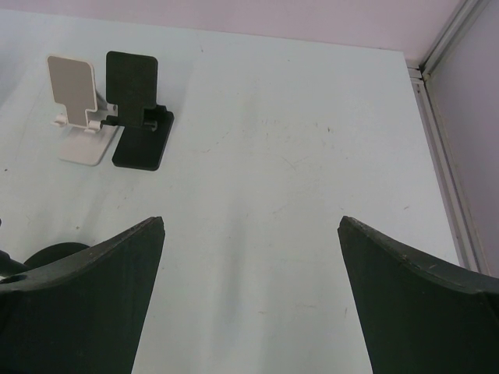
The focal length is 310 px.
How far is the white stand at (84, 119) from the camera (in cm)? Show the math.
Real size ≈ 14.3 cm
Edges: (79, 60), (88, 164)
Apparent size = √((88 − 79)² + (164 − 60)²) = 104 px
Distance from the camera = focal length × real size / apparent size = 310 × 14.3 / 104 = 42.6 cm
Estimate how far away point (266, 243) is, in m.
0.405
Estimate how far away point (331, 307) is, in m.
0.370
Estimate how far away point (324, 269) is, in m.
0.393
